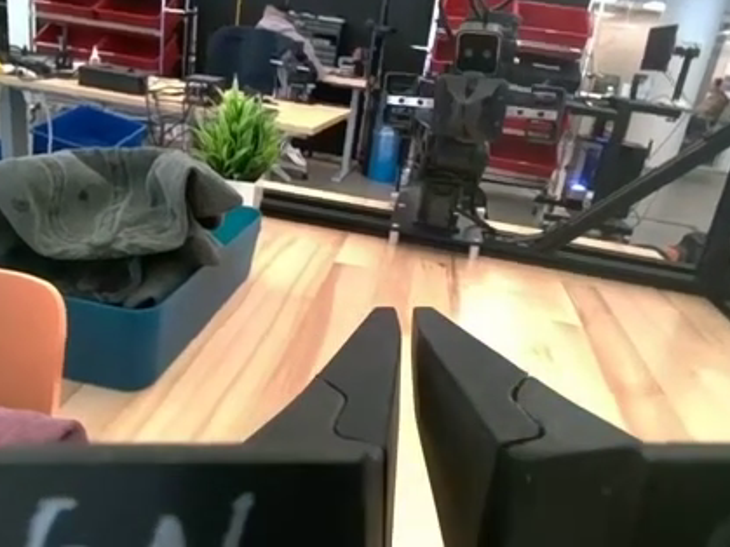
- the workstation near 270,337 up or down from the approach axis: Down.
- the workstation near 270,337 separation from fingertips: 38.6 cm.
